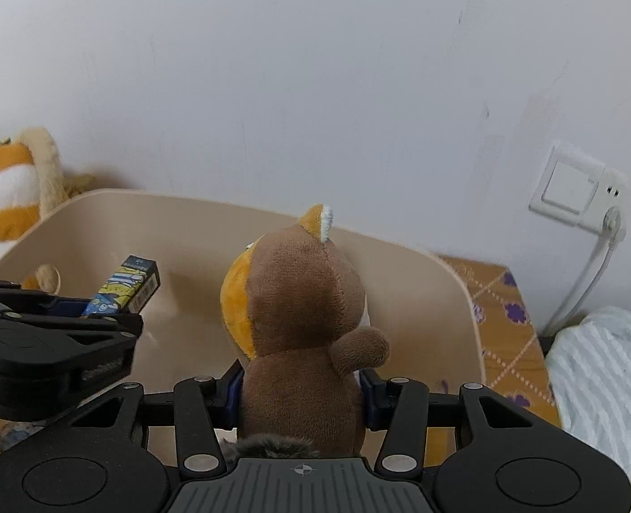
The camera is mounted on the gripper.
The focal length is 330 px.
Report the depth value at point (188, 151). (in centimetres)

Roughly 33.7 cm.

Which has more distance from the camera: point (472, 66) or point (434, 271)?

Point (472, 66).

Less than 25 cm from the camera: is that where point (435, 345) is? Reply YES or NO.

YES.

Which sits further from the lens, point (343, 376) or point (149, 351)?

Point (149, 351).

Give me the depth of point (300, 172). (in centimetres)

Roughly 34.7 cm.

